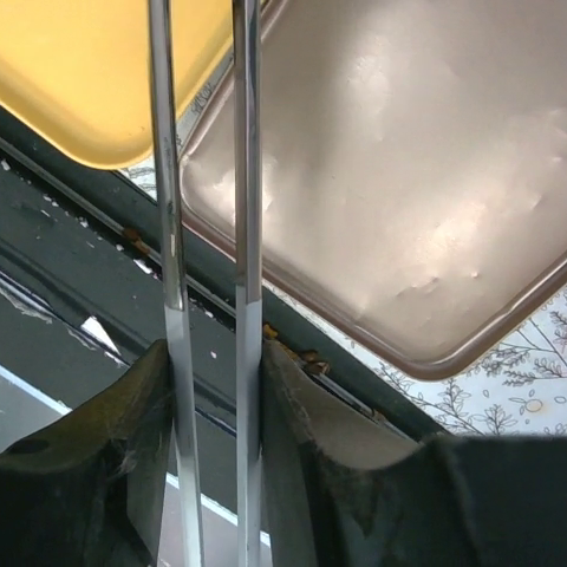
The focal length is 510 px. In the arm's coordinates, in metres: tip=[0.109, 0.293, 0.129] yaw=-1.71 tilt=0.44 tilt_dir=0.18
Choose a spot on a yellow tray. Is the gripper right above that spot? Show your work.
Yellow tray: at (52, 53)
Spot straight below the gripper: (254, 219)
Gap right in the picture ≈ -0.095 m
Gap up in the picture ≈ 0.078 m
Picture right, in the arm's axes = (cos(yaw), sin(yaw)) = (cos(-1.71), sin(-1.71)) = (-0.139, -0.990)
Picture up, in the arm's axes = (-sin(yaw), cos(yaw)) = (0.990, -0.139)
Move = gap right * picture right + gap up * picture up = -0.095 * (-0.139, -0.990) + 0.078 * (0.990, -0.139) = (0.090, 0.083) m
New position = tip + move = (0.109, 0.293) + (0.090, 0.083) = (0.199, 0.376) m
Length of the move = sqrt(0.090^2 + 0.083^2) = 0.122 m
Lined up (within 0.02 m)? 0.122 >= 0.02, so no
